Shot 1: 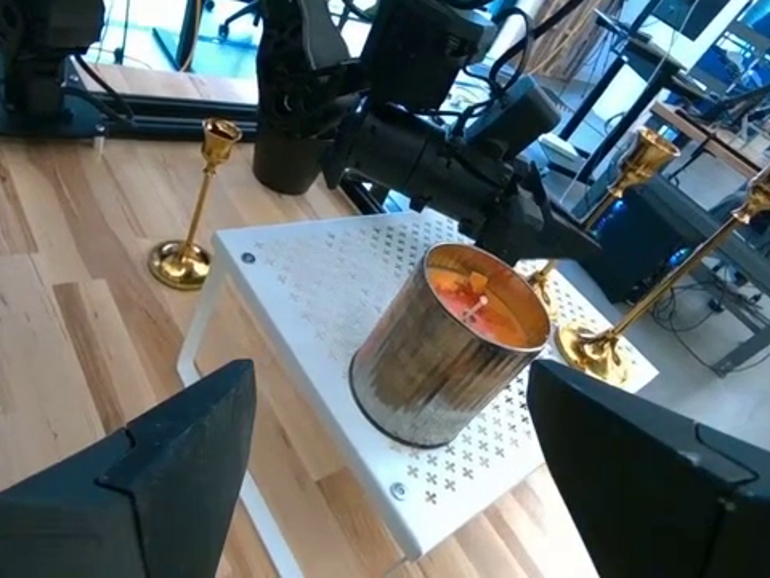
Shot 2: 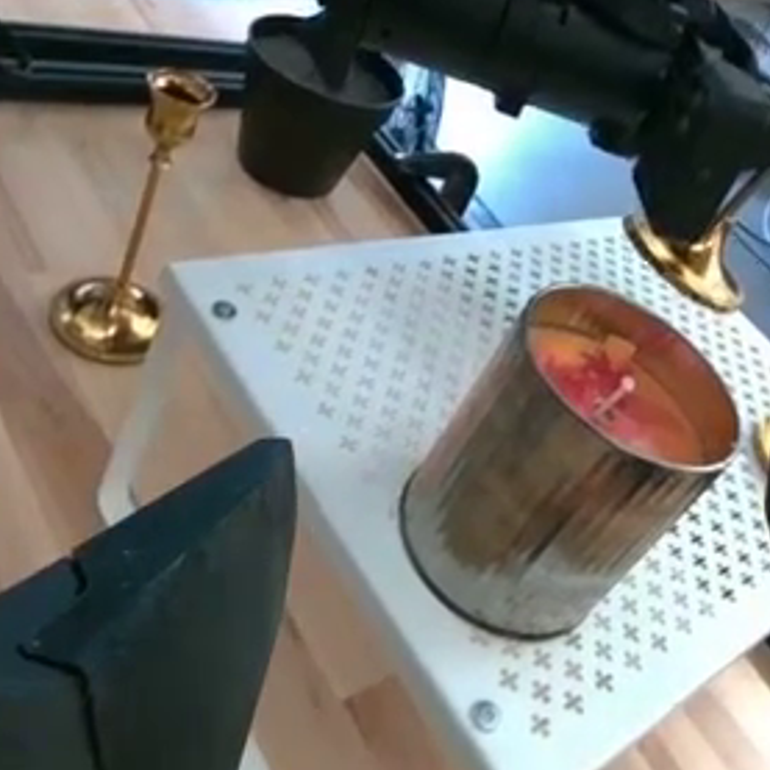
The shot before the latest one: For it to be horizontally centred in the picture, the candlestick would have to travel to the right.
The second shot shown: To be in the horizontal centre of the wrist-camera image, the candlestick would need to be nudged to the right.
